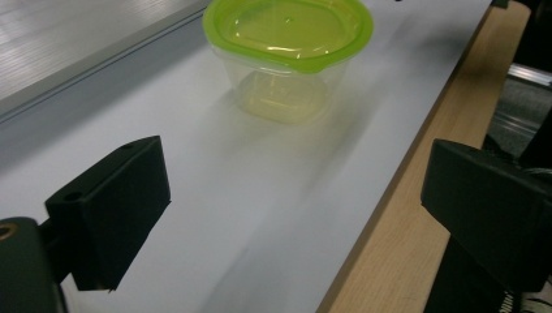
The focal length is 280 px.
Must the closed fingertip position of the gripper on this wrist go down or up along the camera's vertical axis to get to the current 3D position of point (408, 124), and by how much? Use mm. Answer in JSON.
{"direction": "up", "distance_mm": 26}

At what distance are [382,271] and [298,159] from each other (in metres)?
0.083

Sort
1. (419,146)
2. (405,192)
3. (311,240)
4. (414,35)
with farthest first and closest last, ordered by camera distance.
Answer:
(414,35), (419,146), (405,192), (311,240)

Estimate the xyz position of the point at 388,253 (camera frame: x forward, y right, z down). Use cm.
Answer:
(16.7, 6.7, 5.8)

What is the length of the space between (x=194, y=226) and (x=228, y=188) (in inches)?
1.17

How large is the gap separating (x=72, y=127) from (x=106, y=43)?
0.263ft

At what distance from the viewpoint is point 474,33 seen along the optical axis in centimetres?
30.6

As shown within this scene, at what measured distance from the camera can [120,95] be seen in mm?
217

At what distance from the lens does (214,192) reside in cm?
17.0

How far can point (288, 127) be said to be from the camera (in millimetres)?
205

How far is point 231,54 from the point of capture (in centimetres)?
15.8

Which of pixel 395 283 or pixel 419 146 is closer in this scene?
pixel 395 283

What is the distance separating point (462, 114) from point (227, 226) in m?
0.219

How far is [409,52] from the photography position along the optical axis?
0.891ft

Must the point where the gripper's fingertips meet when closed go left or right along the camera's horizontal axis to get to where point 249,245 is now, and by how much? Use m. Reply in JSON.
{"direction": "left", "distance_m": 0.024}

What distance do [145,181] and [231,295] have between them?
79 millimetres

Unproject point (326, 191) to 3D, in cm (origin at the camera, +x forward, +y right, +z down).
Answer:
(17.3, 3.1, 2.1)

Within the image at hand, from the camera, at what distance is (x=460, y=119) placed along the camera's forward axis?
23.7cm

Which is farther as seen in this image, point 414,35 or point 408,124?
point 414,35

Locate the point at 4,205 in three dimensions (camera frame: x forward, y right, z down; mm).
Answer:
(159, -154, 27)

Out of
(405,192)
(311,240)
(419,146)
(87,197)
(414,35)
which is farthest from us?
(414,35)

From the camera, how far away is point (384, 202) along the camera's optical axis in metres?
0.187

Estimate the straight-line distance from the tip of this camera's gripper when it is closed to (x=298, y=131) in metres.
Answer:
0.094

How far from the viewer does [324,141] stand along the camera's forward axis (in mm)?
198

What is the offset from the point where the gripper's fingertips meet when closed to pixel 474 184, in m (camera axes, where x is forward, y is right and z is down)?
(-0.041, 0.040, 0.005)

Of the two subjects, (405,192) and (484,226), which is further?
(405,192)

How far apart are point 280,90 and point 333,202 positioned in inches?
4.07
